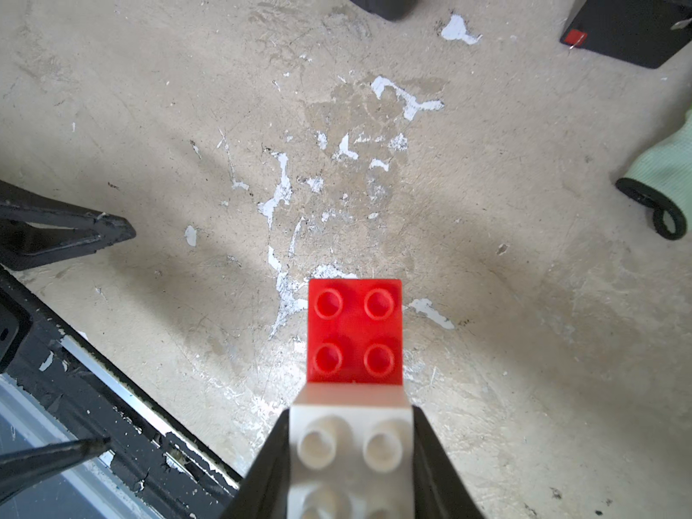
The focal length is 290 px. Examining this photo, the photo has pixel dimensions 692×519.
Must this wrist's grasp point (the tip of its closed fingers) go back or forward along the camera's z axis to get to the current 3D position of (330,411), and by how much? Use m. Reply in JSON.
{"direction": "back", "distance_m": 0.022}

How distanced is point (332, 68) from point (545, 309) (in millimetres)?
246

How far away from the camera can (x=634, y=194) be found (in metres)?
0.205

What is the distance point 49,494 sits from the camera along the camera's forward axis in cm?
25.3

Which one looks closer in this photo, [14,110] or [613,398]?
[613,398]

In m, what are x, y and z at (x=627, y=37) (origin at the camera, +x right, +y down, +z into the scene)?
(0.193, -0.142, 0.199)

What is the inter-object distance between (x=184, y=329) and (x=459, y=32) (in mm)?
324

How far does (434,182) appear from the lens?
0.230m

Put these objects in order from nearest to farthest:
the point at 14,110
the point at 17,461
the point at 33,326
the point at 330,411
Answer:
the point at 330,411 → the point at 17,461 → the point at 33,326 → the point at 14,110

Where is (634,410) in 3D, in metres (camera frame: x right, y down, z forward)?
(0.198, 0.097, 0.200)

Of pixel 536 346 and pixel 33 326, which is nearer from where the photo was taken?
pixel 536 346

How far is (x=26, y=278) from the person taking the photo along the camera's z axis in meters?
0.277

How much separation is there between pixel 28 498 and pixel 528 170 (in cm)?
49.0

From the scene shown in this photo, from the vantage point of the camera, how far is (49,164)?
28.2cm

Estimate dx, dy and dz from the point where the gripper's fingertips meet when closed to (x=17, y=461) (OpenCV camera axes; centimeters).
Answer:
(-11.2, 1.4, 0.4)

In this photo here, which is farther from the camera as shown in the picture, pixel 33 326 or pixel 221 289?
pixel 33 326

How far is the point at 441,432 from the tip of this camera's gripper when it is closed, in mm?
156

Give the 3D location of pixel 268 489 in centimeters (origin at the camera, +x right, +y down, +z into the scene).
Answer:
(-1.6, 4.5, 6.2)

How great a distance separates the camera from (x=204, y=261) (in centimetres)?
25.3

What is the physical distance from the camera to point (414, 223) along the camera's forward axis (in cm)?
23.0

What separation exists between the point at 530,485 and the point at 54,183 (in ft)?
1.542

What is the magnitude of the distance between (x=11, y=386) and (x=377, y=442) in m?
0.375

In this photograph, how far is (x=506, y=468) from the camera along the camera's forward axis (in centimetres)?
20.9

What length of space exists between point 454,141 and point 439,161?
0.062 ft

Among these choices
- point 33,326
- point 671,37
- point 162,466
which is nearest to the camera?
point 671,37

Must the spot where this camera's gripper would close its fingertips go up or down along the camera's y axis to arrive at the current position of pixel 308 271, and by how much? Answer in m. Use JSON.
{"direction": "up", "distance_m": 0.041}

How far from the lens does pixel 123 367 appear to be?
257 mm
